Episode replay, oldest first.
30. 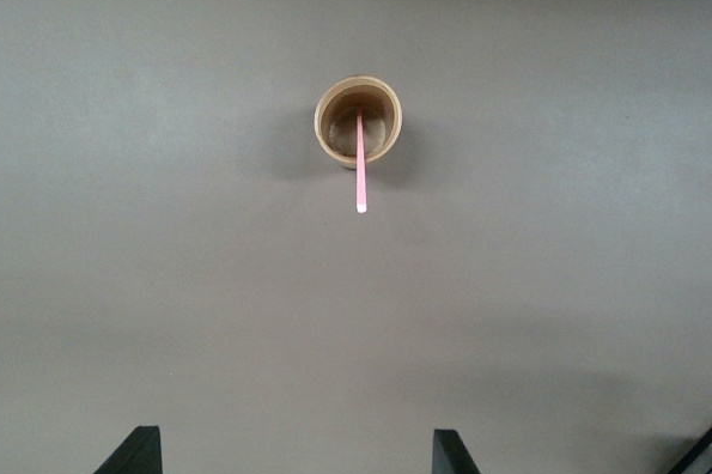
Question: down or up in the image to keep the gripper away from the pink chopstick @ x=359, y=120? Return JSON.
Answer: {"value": "down"}

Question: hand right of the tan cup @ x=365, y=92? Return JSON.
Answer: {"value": false}

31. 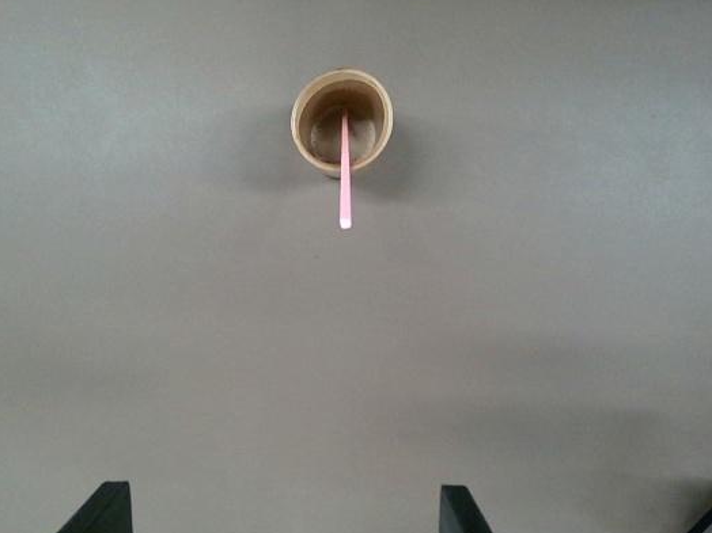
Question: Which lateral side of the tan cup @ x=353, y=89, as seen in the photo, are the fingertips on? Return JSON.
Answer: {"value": "left"}

